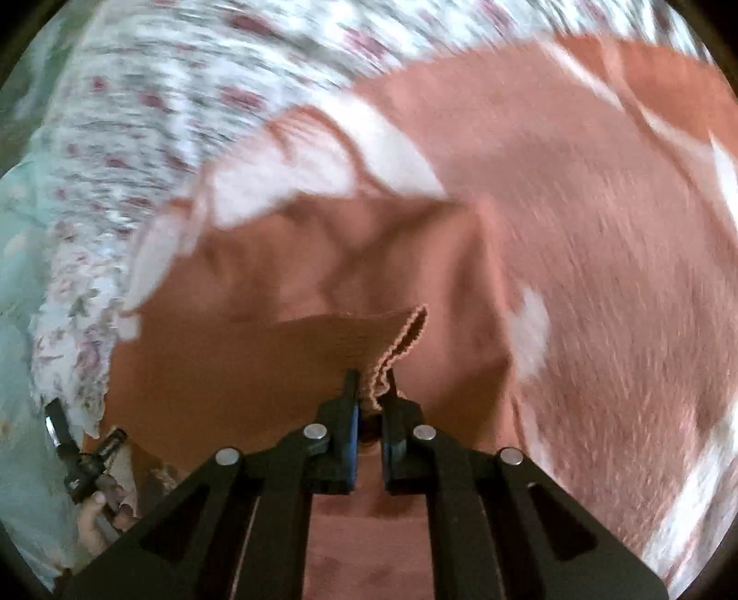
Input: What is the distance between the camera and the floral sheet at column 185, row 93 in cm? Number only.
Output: 20.7
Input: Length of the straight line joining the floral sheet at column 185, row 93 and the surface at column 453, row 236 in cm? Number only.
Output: 33.3
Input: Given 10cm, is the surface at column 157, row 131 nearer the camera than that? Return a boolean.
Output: False
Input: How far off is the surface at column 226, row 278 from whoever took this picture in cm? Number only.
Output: 26.6
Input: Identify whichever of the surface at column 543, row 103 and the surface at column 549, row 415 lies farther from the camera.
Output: surface at column 543, row 103
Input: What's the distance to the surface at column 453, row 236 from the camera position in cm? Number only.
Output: 18.0
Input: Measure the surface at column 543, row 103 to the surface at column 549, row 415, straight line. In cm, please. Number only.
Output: 26.7
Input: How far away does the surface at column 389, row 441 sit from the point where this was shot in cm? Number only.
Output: 7.9
